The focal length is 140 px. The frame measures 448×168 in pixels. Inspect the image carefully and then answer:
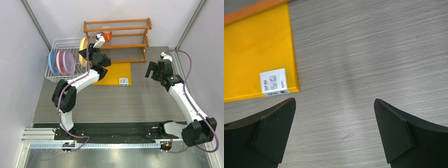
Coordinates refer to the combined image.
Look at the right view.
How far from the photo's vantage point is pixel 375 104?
15.0cm

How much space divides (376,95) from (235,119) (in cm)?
38.9

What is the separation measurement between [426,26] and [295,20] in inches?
12.23

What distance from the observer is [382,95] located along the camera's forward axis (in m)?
0.314

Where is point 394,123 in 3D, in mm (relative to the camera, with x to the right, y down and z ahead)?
(42, 28, 97)

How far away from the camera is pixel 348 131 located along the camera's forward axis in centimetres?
32.8

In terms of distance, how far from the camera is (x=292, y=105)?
0.141m

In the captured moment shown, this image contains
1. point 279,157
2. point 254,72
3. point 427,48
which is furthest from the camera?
point 254,72

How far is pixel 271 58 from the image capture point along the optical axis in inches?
13.70

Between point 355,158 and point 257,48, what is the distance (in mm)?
373

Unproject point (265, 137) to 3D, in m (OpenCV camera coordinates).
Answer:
(-0.046, 0.035, 0.089)

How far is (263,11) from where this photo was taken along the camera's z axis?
35.8 centimetres

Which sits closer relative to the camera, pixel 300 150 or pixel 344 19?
pixel 344 19

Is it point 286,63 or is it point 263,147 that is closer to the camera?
point 263,147

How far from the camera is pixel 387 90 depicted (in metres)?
0.312

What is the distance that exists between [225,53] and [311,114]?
0.294 metres

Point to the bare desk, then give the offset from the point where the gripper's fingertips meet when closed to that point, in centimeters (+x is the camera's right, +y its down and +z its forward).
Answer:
(371, 52), offset (8.3, -9.0, 16.8)

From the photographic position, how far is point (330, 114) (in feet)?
1.099

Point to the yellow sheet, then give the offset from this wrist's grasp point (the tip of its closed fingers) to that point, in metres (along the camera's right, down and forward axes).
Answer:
(255, 49), offset (-0.211, -0.109, 0.209)
